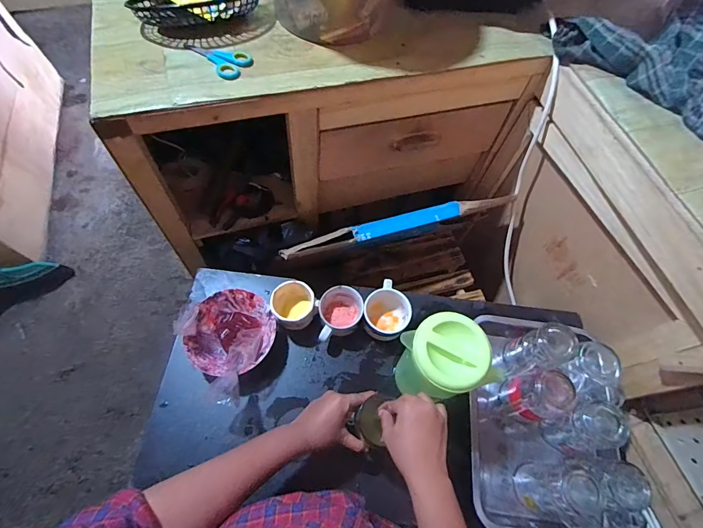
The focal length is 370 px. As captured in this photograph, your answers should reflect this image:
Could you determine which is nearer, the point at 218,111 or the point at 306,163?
the point at 218,111

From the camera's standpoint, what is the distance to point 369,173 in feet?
2.85

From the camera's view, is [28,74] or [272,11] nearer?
[272,11]

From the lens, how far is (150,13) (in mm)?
642

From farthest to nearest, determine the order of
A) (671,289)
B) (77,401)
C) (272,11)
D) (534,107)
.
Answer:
(77,401) → (534,107) → (272,11) → (671,289)

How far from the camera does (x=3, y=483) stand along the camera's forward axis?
4.262 ft

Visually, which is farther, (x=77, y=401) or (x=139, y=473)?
(x=77, y=401)

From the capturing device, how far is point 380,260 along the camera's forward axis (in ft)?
3.07

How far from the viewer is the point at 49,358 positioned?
1.46 metres

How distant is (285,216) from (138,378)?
101.8cm

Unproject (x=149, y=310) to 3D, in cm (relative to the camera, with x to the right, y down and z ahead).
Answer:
(-82.4, 19.1, 152.9)

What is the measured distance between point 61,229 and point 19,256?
0.26 meters

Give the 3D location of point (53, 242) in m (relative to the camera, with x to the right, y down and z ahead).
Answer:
(-1.309, -0.092, 1.647)

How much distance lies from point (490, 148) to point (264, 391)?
73.1 centimetres

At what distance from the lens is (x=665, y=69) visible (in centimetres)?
62.3

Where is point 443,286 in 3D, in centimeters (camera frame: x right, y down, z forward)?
(23.0, 5.5, 93.2)

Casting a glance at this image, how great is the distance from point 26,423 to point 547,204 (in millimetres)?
1833

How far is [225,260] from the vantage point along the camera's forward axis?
95.1cm

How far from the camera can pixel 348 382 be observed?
693 millimetres

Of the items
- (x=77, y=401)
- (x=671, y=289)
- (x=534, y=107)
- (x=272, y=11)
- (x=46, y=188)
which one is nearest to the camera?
(x=671, y=289)

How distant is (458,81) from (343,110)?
0.21 m

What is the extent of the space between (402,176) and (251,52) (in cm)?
45.4

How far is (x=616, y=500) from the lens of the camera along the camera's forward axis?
531 millimetres
